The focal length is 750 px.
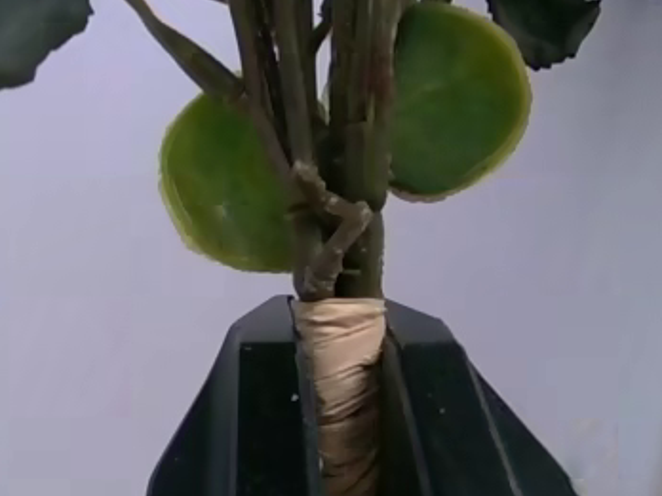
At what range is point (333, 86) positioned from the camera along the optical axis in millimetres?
84

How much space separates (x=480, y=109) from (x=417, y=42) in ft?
0.04

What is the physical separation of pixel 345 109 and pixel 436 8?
22 millimetres

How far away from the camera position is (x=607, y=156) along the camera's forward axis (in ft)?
2.72

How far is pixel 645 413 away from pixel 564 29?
925mm

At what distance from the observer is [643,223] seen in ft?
2.90

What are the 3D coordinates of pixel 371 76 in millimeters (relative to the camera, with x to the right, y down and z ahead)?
(4, -19, 84)

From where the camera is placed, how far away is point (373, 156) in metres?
0.08

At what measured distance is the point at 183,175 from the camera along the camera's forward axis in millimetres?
98

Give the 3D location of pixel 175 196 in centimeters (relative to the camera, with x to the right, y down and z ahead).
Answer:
(-2.1, -0.7, 9.9)

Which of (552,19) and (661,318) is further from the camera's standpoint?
(661,318)

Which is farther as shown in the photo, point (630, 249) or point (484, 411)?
point (630, 249)

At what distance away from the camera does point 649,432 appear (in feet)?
3.17

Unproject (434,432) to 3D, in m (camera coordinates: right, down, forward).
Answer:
(0.009, 0.017, 0.070)

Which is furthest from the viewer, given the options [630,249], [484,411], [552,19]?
[630,249]

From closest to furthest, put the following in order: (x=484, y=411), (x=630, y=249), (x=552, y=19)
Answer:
(x=484, y=411), (x=552, y=19), (x=630, y=249)

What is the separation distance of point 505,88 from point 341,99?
23 millimetres

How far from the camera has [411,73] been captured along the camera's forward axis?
9.4 cm

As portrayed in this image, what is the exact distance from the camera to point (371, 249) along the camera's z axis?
88mm

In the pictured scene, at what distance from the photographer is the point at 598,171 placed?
0.83 metres

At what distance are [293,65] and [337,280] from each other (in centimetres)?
2.5

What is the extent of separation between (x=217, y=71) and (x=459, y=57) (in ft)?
0.10
